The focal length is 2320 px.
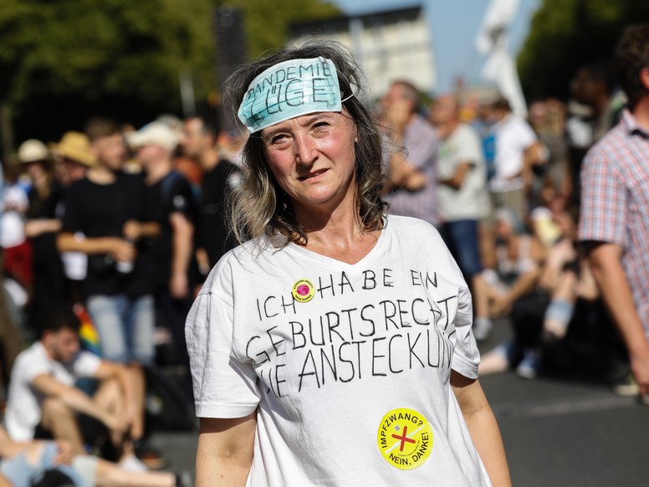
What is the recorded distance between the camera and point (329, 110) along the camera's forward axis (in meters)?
5.37

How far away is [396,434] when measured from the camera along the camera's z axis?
5.05 meters

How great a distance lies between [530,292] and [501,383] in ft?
11.3

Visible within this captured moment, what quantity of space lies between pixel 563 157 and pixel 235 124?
1883cm

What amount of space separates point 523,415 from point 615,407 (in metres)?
0.60

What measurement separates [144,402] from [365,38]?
32.6 m

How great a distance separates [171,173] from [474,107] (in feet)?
98.8

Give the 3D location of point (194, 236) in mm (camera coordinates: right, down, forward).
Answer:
(-901, -49, 16110)

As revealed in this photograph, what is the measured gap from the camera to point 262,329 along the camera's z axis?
5168mm

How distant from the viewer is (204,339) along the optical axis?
17.3 ft

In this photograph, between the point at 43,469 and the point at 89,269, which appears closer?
the point at 43,469

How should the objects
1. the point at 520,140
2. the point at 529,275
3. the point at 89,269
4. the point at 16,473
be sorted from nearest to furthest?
1. the point at 16,473
2. the point at 89,269
3. the point at 529,275
4. the point at 520,140

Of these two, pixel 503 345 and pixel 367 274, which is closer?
pixel 367 274

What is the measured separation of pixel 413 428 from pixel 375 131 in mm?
984

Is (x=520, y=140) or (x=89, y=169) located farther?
(x=520, y=140)

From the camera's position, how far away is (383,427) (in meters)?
5.04

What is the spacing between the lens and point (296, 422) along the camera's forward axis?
16.9 feet

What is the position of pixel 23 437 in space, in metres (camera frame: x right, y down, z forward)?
(-1.79, 1.15, 13.87)

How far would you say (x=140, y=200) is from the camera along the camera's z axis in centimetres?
1593

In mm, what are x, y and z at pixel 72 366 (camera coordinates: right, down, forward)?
(-1547, 752, 14266)

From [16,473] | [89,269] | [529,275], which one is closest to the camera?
[16,473]

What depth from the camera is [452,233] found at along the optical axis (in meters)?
21.0

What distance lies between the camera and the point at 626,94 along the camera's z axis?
870cm
